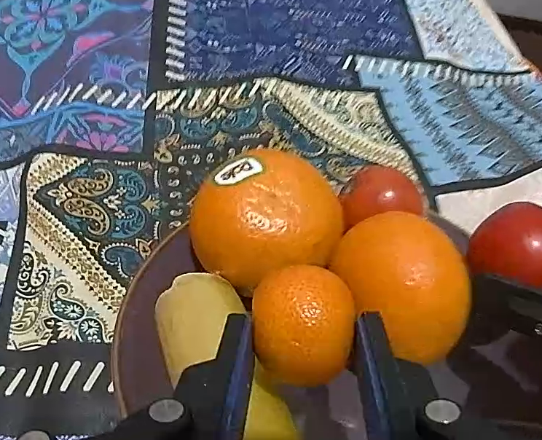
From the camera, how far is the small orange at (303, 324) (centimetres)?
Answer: 11.6 cm
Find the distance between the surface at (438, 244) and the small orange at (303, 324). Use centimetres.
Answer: 7.4 cm
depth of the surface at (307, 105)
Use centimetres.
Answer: 29.0 cm
